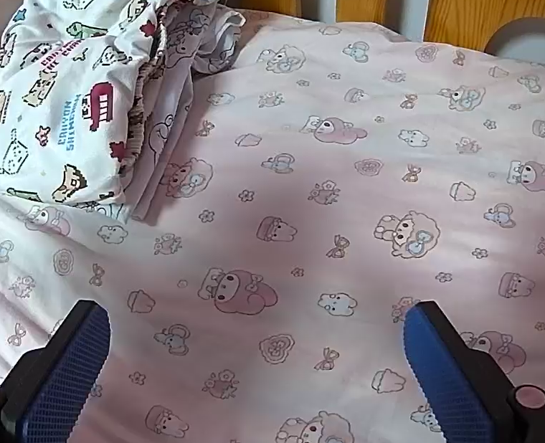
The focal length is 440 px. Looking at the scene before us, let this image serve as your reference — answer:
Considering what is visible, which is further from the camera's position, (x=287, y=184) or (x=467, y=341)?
(x=287, y=184)

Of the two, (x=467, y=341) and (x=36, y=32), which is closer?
(x=467, y=341)

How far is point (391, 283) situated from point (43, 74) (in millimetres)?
291

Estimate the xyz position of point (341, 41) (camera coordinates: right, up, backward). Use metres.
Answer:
(0.066, 0.167, -0.388)

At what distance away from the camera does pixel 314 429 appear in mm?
235

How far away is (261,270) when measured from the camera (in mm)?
291

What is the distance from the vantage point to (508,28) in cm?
36.7

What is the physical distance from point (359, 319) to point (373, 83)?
0.209 m

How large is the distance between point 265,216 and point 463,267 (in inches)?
5.53

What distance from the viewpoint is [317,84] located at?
14.58 inches

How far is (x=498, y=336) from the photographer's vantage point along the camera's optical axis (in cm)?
24.1

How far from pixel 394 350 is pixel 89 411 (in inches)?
7.53

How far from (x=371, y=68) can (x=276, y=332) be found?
246 mm

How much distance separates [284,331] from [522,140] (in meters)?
0.241

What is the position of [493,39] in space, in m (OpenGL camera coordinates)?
(0.228, 0.180, -0.381)

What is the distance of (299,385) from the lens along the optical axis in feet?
0.822

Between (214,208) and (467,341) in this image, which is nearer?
(467,341)

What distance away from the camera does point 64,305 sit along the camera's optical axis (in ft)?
0.932

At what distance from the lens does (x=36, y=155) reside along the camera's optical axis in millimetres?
280

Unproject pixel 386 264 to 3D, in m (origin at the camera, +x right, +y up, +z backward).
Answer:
(0.075, -0.029, -0.284)

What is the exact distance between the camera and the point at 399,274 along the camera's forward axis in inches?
11.01
